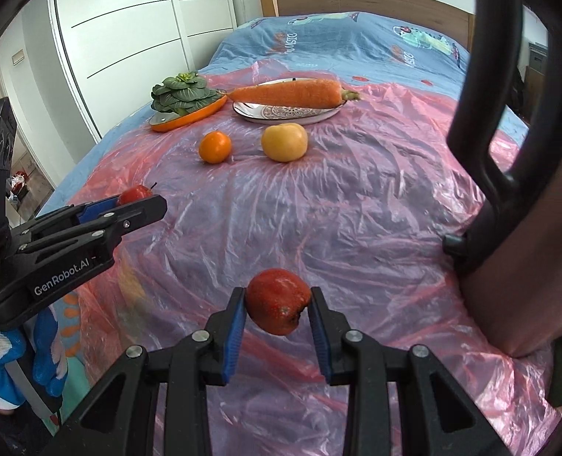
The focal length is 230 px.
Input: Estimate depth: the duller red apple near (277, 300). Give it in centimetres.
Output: 10.0 centimetres
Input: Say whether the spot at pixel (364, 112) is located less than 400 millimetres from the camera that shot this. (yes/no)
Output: yes
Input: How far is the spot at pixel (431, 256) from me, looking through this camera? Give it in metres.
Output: 0.146 metres
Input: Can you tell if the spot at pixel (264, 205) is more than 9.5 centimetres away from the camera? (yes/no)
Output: yes
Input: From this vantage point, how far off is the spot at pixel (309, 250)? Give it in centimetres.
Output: 16.4 centimetres
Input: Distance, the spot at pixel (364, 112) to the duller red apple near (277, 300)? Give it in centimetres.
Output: 31.4 centimetres
